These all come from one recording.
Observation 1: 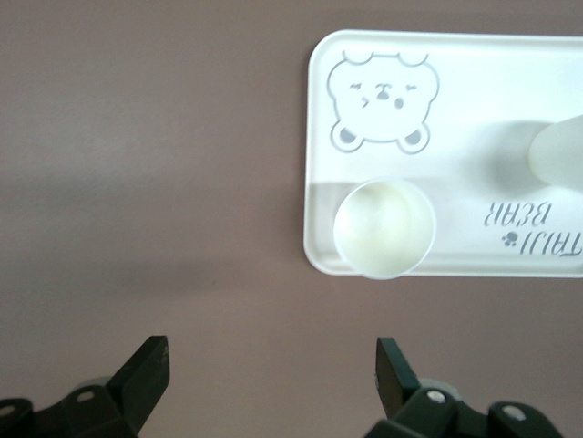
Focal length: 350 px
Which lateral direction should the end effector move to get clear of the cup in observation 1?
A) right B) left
B
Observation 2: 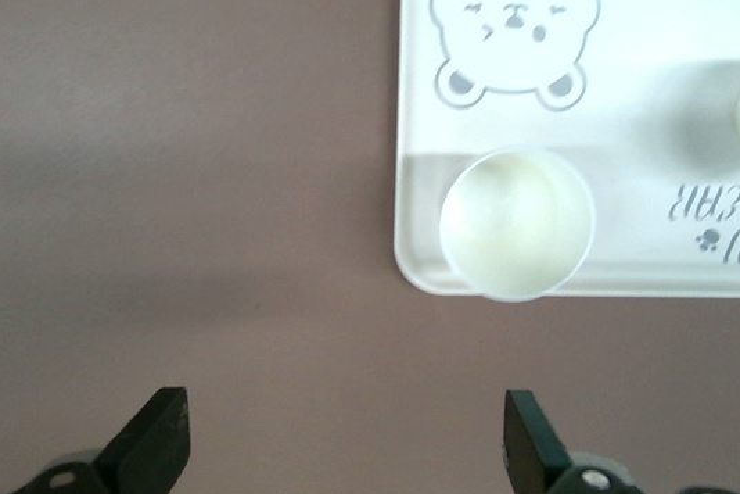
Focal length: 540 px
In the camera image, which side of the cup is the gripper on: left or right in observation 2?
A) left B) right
A
